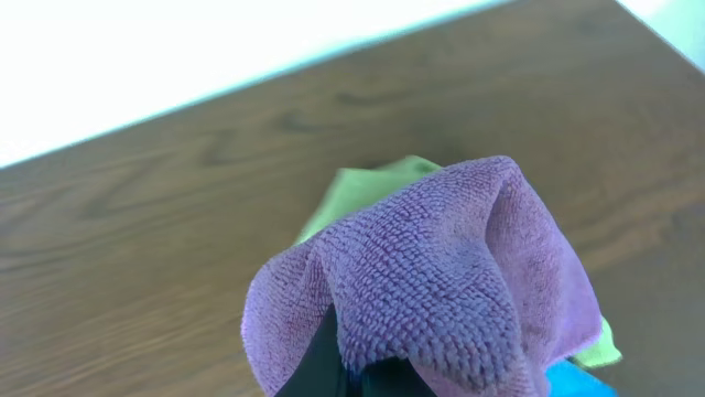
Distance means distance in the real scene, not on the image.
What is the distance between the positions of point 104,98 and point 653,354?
58.8 centimetres

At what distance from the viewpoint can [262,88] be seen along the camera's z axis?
1.456 ft

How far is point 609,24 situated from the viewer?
1.446 feet

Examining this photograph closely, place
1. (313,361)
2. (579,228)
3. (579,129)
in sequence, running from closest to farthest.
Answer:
(313,361) < (579,228) < (579,129)

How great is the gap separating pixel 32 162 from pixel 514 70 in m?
0.587

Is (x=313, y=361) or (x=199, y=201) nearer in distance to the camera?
(x=313, y=361)

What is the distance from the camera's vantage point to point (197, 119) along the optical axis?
0.430 m

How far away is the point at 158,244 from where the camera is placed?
0.361 metres

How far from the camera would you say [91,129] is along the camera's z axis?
428 mm

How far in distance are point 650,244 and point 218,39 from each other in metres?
0.479

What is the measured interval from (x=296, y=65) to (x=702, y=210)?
1.481ft

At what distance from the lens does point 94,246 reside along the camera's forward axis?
1.200 feet

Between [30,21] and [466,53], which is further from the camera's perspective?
[466,53]

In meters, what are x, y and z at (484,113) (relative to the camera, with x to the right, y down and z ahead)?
(0.150, -0.093, 0.397)

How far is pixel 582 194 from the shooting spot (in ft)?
1.129

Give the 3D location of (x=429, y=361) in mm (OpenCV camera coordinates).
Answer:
(15, 31, 67)

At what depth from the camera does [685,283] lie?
11.84 inches
